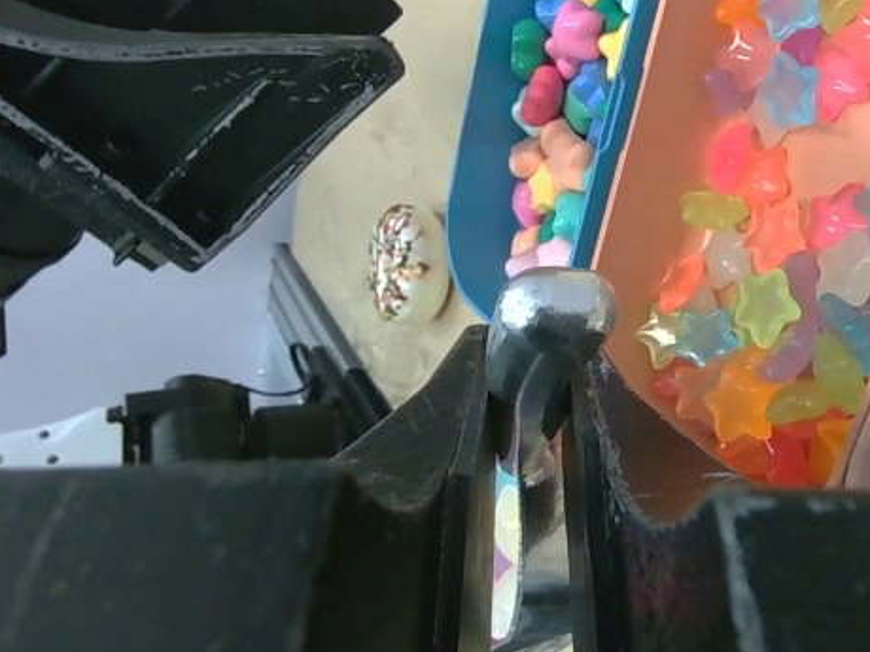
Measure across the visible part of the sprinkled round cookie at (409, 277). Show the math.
True span ≈ 6.7 cm
Opposite edges: (409, 205), (409, 324)
Apparent span = 324 - 205 = 119 px
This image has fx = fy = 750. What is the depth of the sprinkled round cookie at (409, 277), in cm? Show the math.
Distance from the camera = focal length × true span / apparent span = 750 × 6.7 / 119 = 42.2 cm
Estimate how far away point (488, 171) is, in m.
0.324
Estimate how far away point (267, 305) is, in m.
0.797
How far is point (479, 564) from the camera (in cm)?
8.8
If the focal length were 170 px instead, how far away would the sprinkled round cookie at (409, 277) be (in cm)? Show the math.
Distance from the camera = focal length × true span / apparent span = 170 × 6.7 / 119 = 9.6 cm
